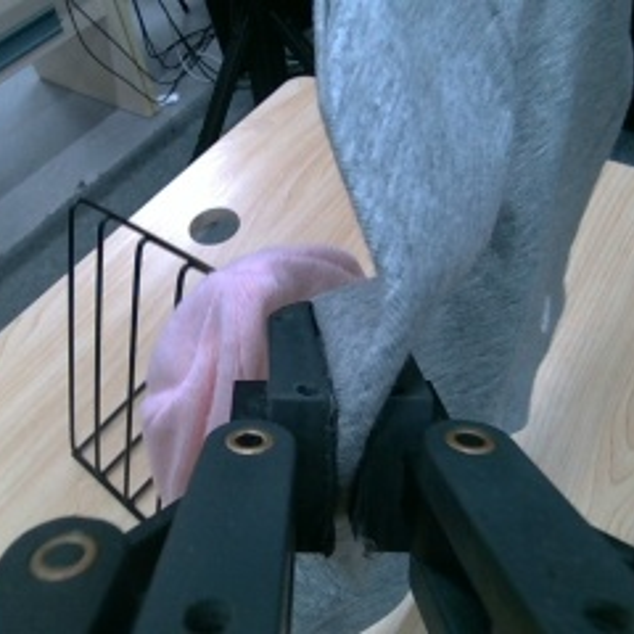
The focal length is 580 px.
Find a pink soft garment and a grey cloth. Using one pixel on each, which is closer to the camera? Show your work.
Pink soft garment: at (215, 357), depth ≈ 24.1 cm
Grey cloth: at (460, 199), depth ≈ 9.2 cm
Depths: 9.2 < 24.1
Closer to the camera: grey cloth
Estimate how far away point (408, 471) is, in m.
0.080
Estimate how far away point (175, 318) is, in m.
0.260
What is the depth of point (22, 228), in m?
1.507
